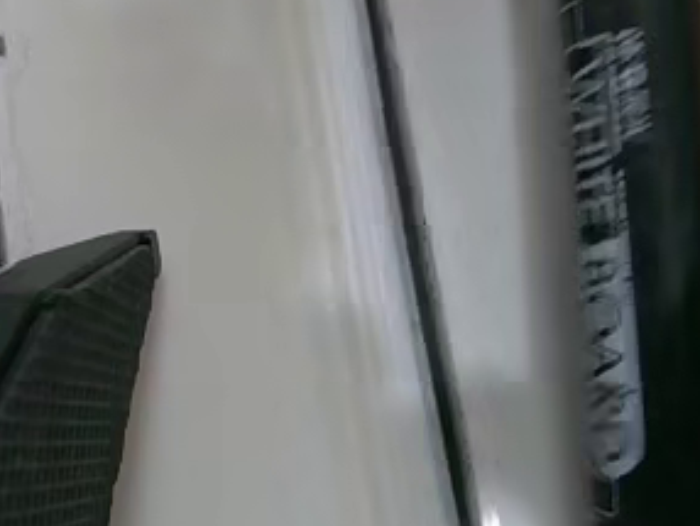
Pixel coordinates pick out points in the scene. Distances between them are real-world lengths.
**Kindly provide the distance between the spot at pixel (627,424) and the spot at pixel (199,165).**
It's about 56 mm.

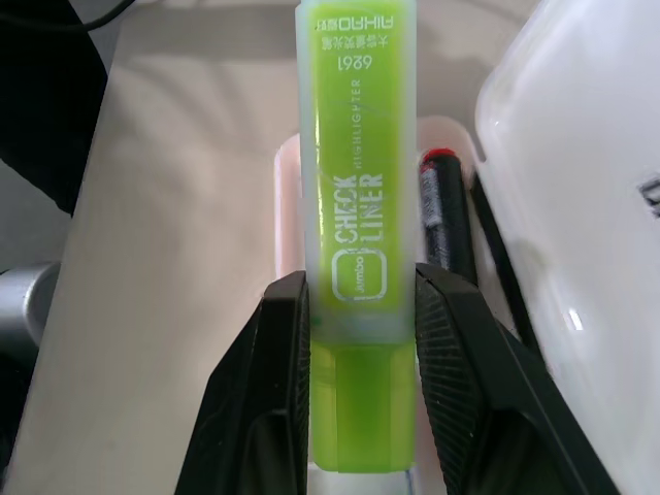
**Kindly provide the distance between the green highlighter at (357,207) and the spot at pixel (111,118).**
It's about 187 mm.

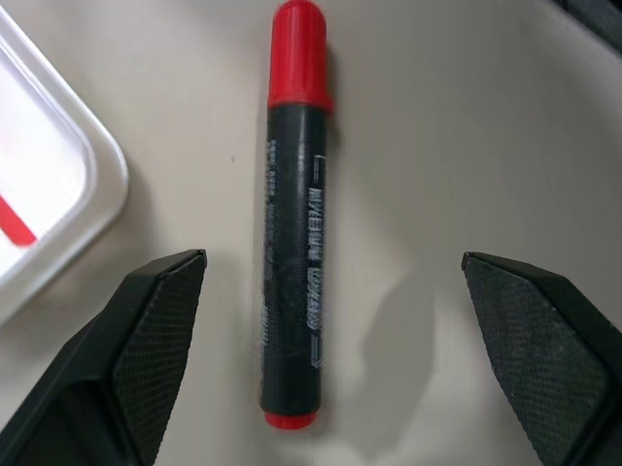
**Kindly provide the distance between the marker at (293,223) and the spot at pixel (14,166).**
It's about 87 mm.

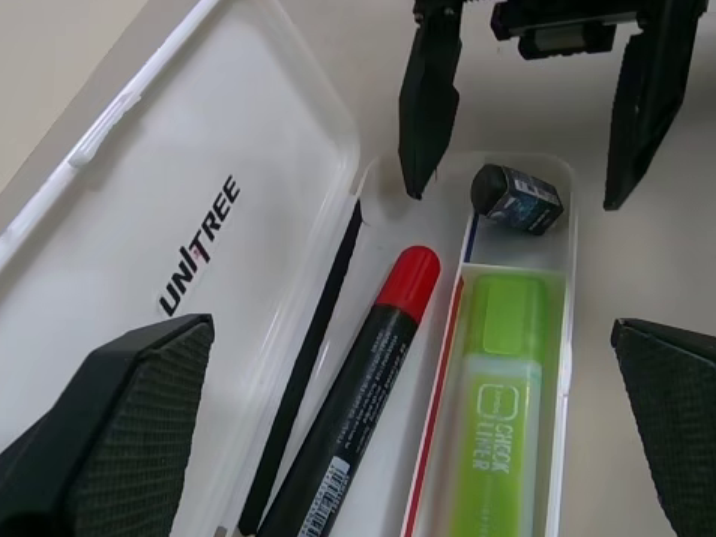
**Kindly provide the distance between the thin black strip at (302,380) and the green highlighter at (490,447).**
It's about 83 mm.

